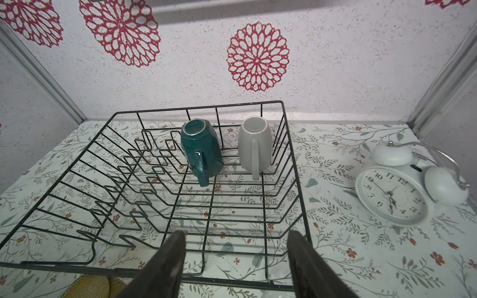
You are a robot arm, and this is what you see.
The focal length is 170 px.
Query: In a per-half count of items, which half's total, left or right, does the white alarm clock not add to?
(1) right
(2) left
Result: (2) left
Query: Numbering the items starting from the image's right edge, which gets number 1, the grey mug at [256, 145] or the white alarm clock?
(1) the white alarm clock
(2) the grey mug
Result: (1) the white alarm clock
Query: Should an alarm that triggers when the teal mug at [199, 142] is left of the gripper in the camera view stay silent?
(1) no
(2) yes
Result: (1) no
